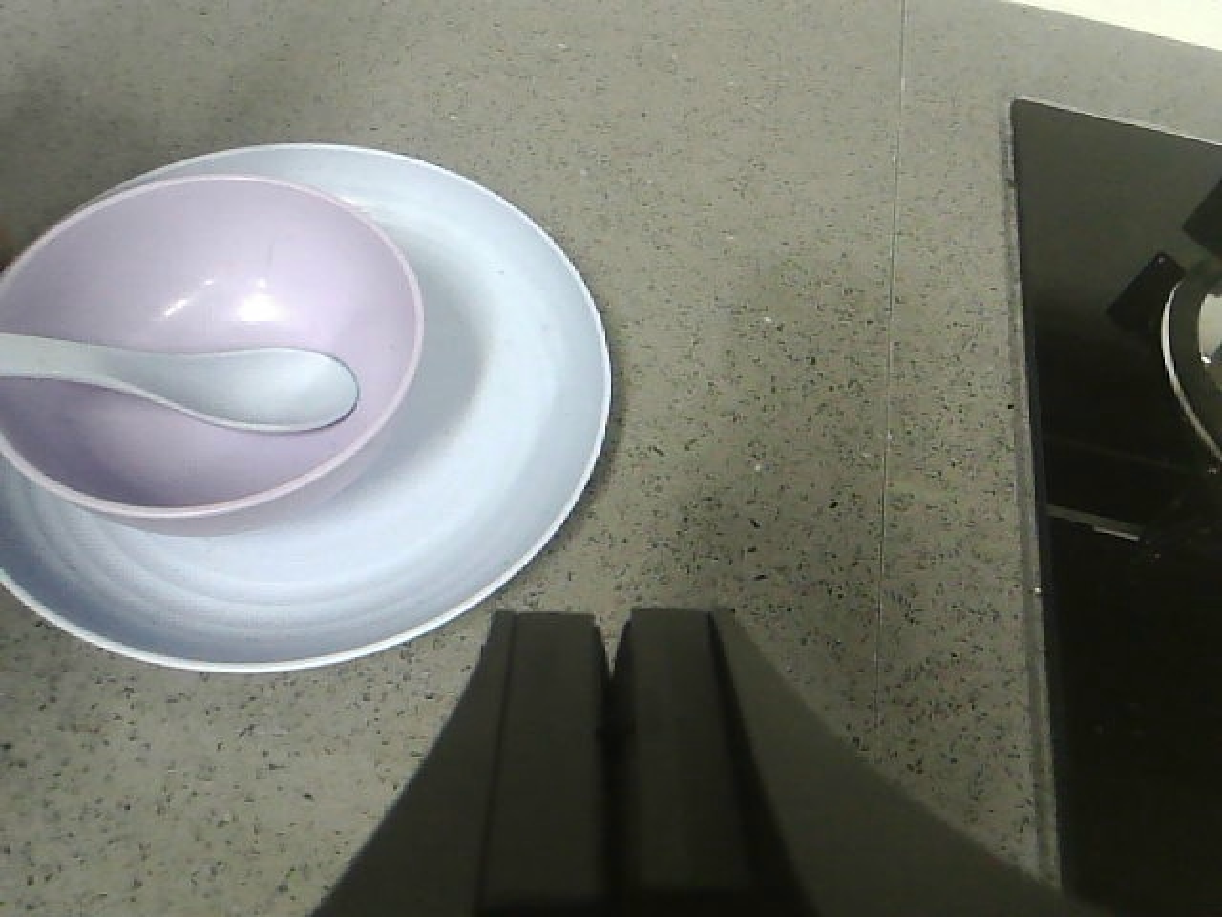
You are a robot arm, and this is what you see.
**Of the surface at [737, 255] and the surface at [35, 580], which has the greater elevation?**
surface at [35, 580]

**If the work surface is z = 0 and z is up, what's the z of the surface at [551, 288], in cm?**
2.0

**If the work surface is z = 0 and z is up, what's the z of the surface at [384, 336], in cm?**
3.4

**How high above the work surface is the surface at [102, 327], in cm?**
3.1

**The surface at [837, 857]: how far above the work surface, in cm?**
23.6

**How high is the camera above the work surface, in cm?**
30.6

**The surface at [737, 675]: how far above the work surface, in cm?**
21.6

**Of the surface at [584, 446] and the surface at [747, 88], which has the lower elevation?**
surface at [747, 88]

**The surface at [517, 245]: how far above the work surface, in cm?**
2.2

